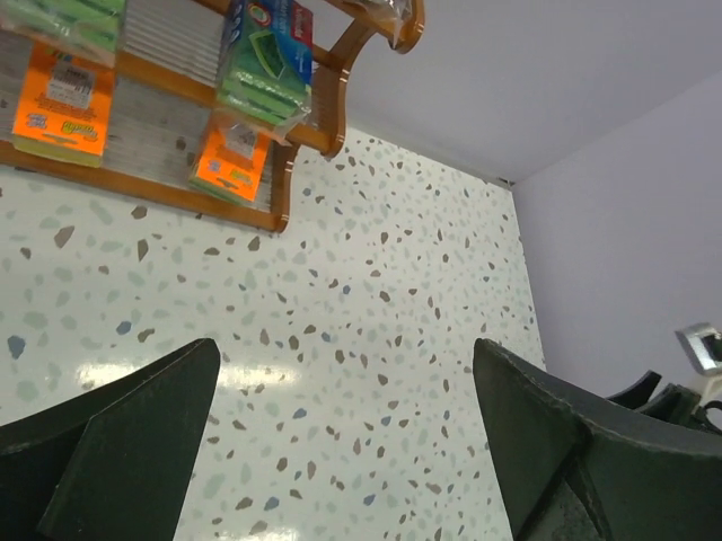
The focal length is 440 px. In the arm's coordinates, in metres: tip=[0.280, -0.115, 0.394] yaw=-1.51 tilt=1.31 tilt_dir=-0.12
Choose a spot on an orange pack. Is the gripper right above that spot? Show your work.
Orange pack: pixel (65, 98)
Spot straight below the gripper: (135, 423)
Offset right in the image ≈ -0.131 m
Offset up in the image ≈ 0.287 m
Image right, in the arm's axes = (cos(yaw), sin(yaw)) = (cos(-1.51), sin(-1.51)) = (0.061, -0.998)
Image up, in the arm's axes = (-sin(yaw), cos(yaw)) = (0.998, 0.061)
Move = offset right × image right + offset up × image up = -0.131 × (0.061, -0.998) + 0.287 × (0.998, 0.061) = (0.278, 0.148) m
Goal = tip + move = (0.280, -0.115) + (0.278, 0.148) = (0.558, 0.033) m
Length of the move = √(0.278² + 0.148²) = 0.315 m
Lined up (within 0.02 m)? 0.315 ≥ 0.02, so no
